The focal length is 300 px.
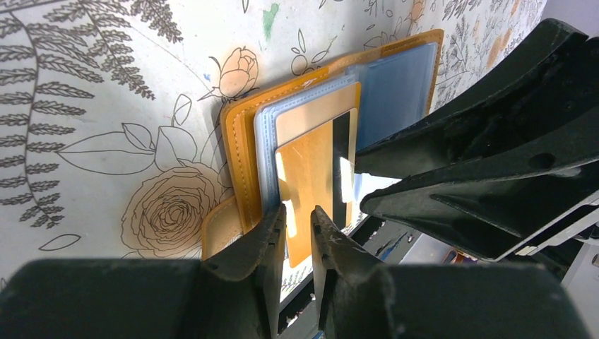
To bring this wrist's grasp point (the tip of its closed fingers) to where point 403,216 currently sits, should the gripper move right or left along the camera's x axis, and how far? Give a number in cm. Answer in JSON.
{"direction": "right", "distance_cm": 5.6}

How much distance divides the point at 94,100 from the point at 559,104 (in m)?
0.186

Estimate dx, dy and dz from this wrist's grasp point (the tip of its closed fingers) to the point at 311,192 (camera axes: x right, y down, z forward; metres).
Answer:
(0.007, -0.009, 0.008)

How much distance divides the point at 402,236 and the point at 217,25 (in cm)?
31.9

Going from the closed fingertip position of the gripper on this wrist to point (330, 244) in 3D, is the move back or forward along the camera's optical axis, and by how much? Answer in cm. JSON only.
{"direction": "back", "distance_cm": 5.7}

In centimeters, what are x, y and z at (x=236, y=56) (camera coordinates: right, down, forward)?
(-2.3, -4.1, 10.7)

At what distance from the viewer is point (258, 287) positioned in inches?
2.60

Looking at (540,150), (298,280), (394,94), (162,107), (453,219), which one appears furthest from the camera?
(298,280)

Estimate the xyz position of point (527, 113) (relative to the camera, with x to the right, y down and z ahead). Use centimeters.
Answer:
(11.5, -3.0, 15.2)

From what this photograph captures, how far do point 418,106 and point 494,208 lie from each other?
87 mm

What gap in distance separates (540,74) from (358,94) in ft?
0.281

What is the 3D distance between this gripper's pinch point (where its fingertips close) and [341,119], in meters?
0.050

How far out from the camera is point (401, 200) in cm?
15.0

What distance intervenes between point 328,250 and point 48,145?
7.9 cm

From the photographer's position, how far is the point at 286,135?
12.9cm

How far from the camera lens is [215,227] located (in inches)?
5.06

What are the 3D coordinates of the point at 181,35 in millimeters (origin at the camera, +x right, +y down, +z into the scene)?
(-36, -41, 90)

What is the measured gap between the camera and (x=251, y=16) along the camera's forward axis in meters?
0.105

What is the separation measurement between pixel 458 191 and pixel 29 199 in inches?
6.27

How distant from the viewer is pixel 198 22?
0.304 feet

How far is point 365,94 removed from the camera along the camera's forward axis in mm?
160

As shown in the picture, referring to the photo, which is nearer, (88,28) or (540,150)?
(88,28)

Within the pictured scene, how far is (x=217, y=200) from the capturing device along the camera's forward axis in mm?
126

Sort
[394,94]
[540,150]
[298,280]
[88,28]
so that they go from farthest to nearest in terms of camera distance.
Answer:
1. [298,280]
2. [394,94]
3. [540,150]
4. [88,28]

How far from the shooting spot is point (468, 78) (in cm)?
32.4

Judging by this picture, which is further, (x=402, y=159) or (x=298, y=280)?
(x=298, y=280)

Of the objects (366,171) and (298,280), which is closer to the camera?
(366,171)
